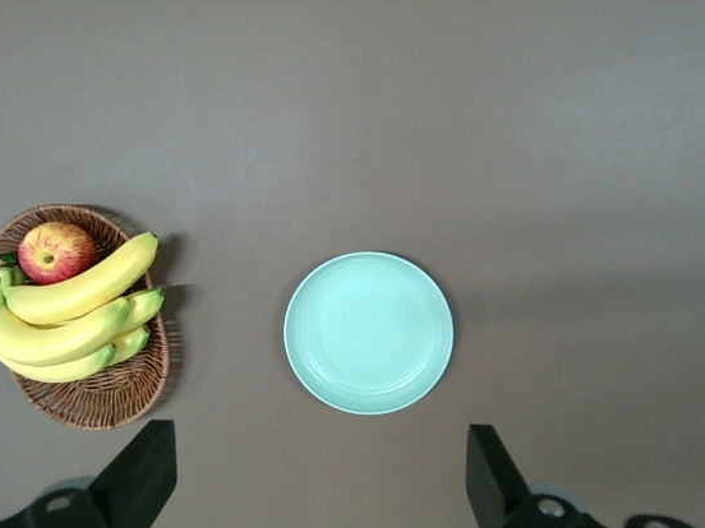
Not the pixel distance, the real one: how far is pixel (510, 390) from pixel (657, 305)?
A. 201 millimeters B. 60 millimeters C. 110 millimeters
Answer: A
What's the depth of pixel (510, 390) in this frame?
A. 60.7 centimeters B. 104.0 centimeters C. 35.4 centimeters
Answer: A
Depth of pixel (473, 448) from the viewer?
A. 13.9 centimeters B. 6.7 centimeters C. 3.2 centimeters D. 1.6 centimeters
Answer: A
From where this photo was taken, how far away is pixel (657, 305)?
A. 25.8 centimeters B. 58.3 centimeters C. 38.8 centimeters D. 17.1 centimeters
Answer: B
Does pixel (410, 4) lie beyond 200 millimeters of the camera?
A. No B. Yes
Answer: B
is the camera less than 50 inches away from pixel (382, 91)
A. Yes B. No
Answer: A
